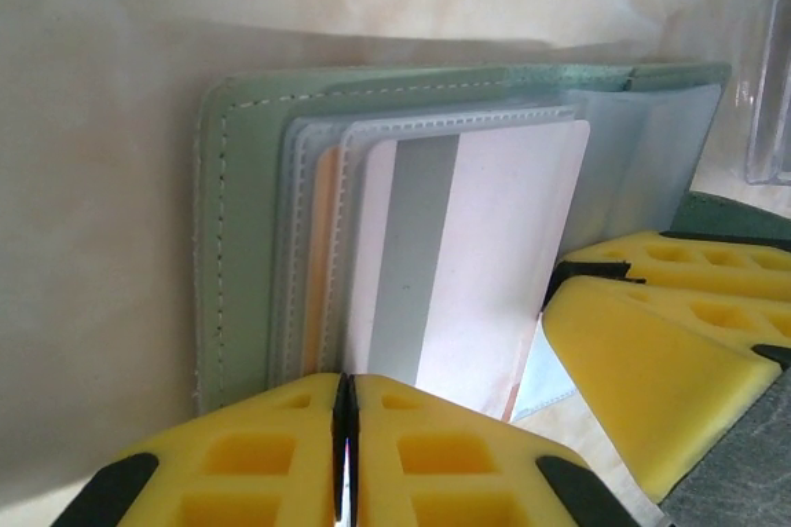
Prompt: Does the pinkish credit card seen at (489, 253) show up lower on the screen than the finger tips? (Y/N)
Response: N

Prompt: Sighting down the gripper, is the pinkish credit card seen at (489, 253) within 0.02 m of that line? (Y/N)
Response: N

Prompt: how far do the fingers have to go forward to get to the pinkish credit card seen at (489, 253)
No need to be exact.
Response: 2 cm

